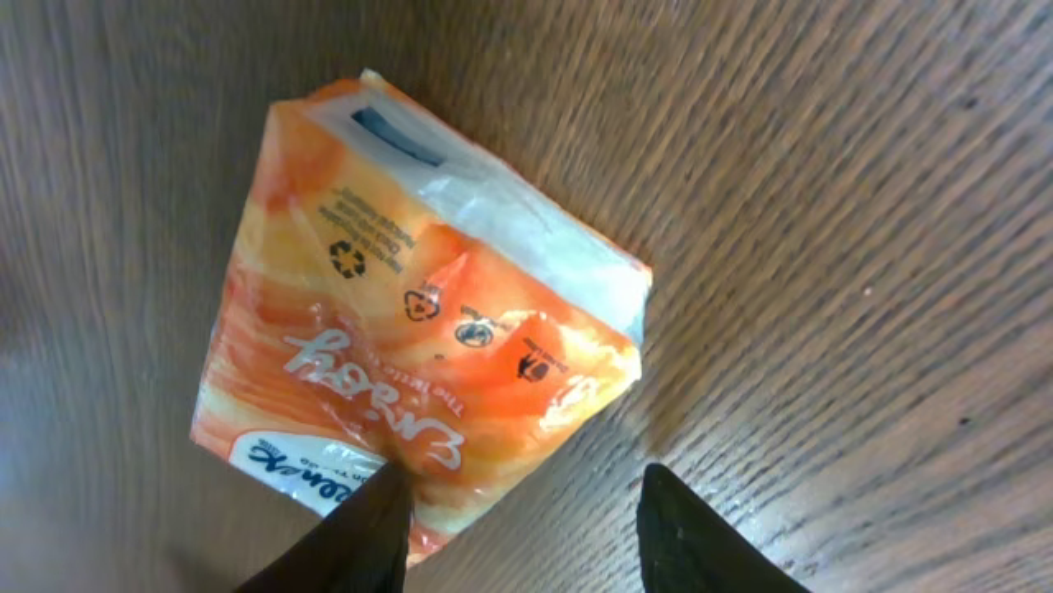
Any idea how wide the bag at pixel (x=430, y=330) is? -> Approximately 5.8 cm.
